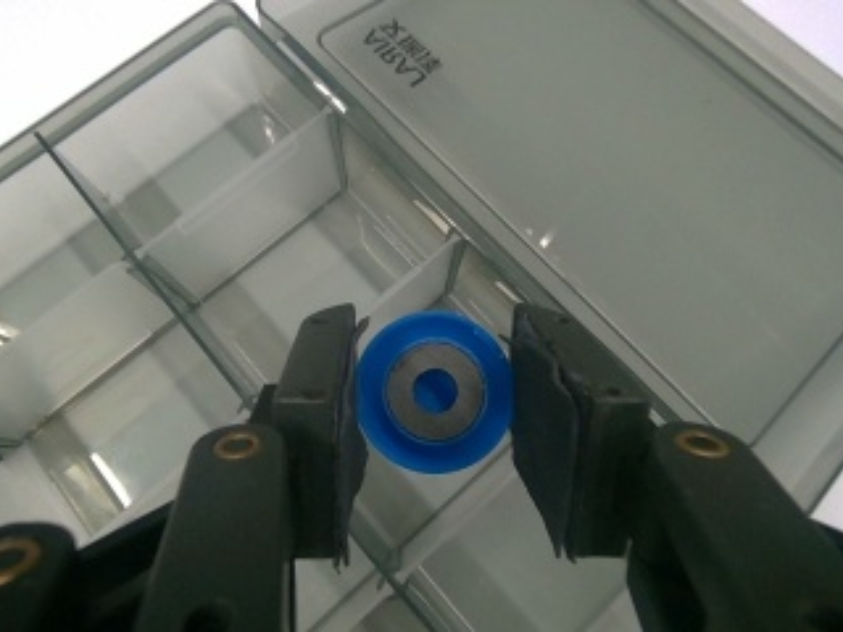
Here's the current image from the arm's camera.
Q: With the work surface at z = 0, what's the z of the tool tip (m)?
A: 0.061
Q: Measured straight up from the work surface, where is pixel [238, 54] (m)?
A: 0.029
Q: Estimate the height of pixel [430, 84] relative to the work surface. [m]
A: 0.016
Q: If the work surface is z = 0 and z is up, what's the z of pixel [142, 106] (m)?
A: 0.032
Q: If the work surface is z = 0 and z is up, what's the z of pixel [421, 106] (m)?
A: 0.017
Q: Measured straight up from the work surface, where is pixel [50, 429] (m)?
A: 0.000
